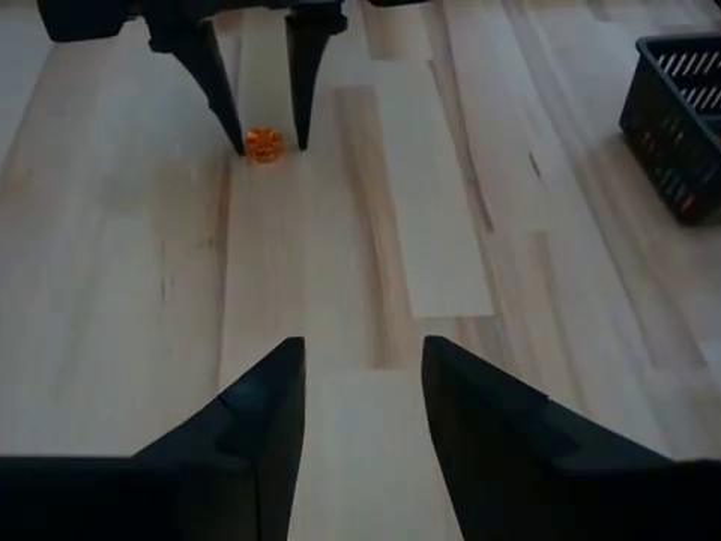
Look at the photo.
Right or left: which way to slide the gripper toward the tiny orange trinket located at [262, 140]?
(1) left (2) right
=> (1)
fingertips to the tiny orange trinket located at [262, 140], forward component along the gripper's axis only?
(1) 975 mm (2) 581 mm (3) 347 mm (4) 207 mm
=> (4)
